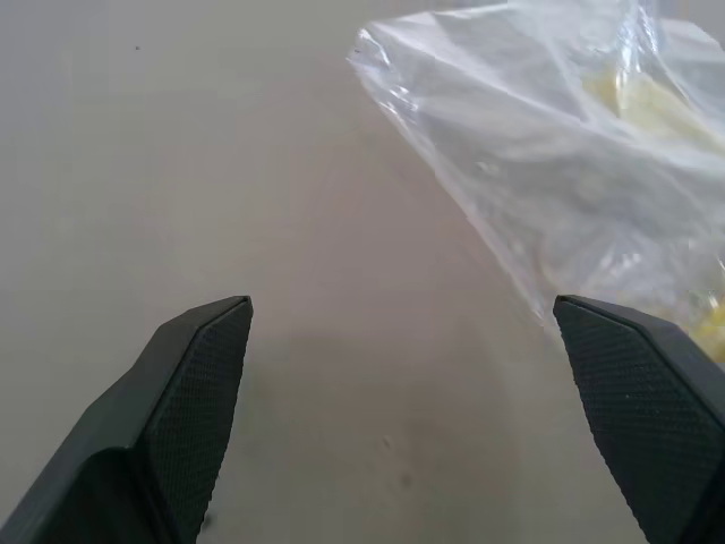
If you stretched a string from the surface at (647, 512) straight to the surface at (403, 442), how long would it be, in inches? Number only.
1.8

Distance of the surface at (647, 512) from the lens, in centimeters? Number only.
7.1

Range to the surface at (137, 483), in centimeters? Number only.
5.8

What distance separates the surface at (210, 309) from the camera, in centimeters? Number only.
8.7

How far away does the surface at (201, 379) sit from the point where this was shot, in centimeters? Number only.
7.3

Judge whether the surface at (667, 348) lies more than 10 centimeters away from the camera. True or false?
false

